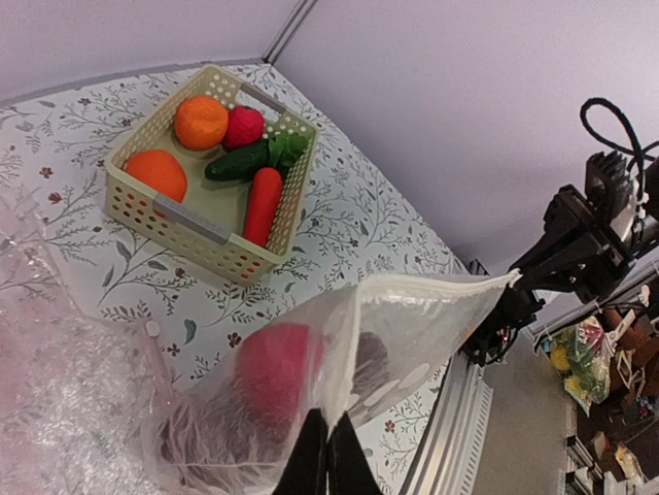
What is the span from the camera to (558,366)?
2.584ft

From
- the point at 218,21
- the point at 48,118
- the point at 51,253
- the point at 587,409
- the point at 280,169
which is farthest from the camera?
the point at 587,409

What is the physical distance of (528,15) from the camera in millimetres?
523

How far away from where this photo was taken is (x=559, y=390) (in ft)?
2.52

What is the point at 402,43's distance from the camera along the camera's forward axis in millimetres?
679

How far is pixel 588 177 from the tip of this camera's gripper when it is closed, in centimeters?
25.3

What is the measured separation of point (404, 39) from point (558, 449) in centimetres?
101.7

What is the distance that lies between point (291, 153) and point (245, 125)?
0.09 m

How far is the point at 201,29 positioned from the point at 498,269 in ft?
2.77

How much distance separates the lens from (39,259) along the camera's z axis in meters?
0.26

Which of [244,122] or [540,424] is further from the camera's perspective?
[540,424]

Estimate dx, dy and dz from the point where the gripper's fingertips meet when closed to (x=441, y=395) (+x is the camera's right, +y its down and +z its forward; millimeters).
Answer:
(178, 184, 396)

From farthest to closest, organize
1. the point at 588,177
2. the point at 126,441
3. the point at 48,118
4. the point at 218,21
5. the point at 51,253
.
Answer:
the point at 218,21, the point at 48,118, the point at 51,253, the point at 126,441, the point at 588,177

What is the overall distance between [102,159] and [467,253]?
30.60 inches

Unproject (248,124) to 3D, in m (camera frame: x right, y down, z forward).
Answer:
(-0.112, -0.172, 0.482)

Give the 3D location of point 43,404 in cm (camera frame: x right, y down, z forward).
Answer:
(-23.4, 13.4, 20.4)

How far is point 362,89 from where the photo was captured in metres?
0.77

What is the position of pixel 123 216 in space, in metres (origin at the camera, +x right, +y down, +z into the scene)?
(-0.217, -0.029, 0.332)

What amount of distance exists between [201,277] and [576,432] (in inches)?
40.40

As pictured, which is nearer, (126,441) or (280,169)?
(126,441)

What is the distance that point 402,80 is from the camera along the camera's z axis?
0.72m

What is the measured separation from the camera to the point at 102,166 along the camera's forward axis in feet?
1.19

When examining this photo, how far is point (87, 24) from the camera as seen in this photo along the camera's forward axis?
345 millimetres

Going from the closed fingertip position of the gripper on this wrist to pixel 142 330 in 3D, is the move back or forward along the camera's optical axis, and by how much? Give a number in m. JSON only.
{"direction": "forward", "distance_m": 0.206}

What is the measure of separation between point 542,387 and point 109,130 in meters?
1.02

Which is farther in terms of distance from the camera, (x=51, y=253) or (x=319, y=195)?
(x=319, y=195)

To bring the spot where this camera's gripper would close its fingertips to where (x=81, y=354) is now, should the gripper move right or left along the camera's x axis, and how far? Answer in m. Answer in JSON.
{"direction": "left", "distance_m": 0.218}
